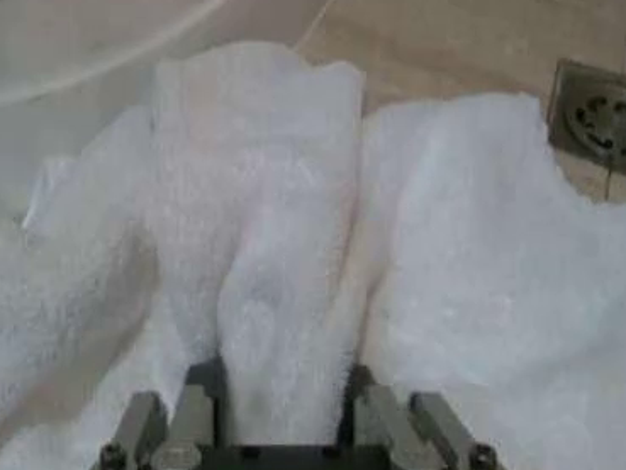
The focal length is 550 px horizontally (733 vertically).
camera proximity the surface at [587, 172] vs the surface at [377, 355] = The surface at [377, 355]
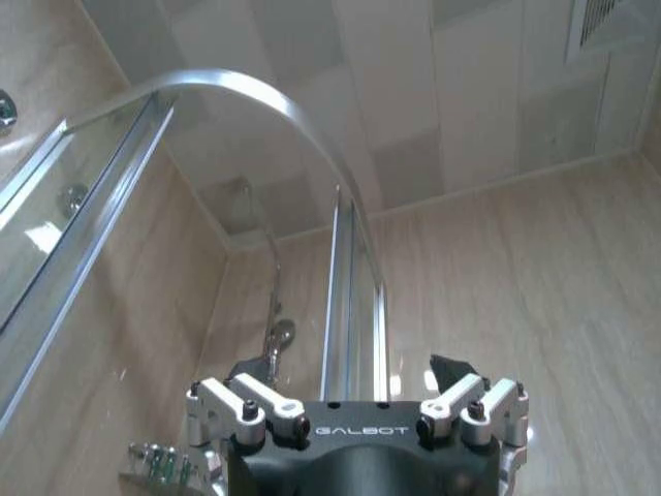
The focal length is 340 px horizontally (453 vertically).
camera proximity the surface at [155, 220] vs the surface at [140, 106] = The surface at [140, 106]
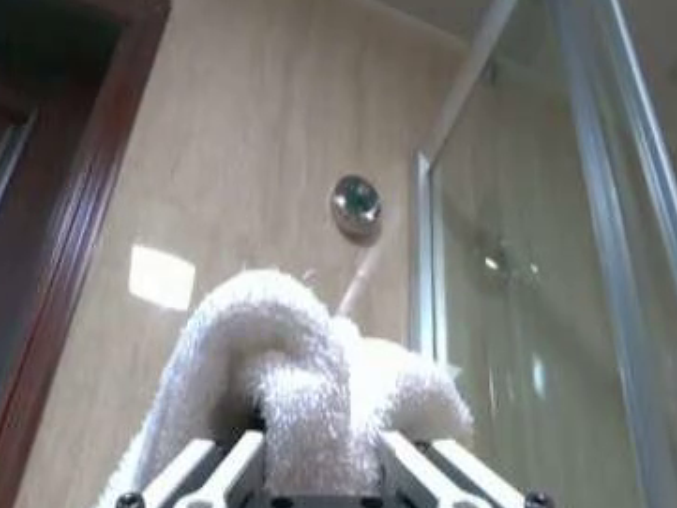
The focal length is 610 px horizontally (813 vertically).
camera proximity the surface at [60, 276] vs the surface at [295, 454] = The surface at [295, 454]
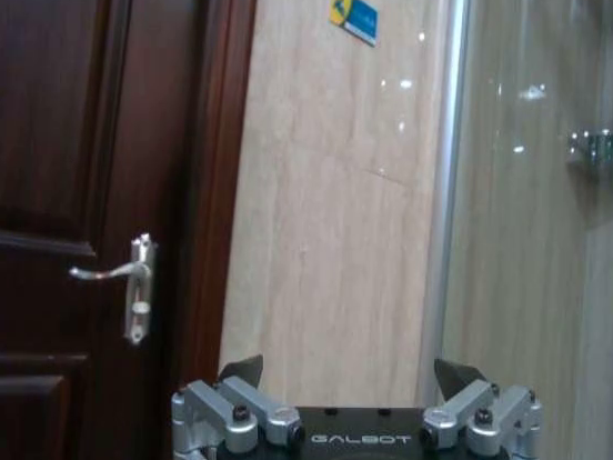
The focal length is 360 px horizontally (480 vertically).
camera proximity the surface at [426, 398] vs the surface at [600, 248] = The surface at [600, 248]
